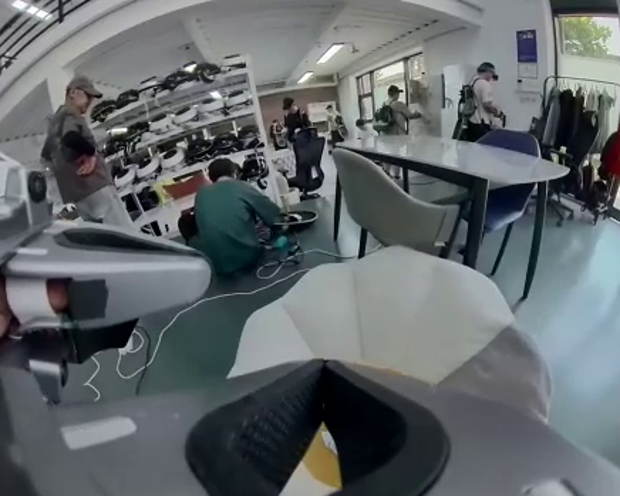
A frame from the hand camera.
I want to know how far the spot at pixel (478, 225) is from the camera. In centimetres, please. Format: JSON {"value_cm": 51.8}
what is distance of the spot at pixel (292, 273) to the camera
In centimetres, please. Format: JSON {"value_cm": 142.9}
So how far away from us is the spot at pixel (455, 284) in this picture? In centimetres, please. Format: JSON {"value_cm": 49.7}
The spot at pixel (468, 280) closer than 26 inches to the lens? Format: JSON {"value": true}
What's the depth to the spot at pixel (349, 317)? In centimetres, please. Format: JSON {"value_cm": 62.3}
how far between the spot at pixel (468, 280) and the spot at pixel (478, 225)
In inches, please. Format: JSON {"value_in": 6.8}
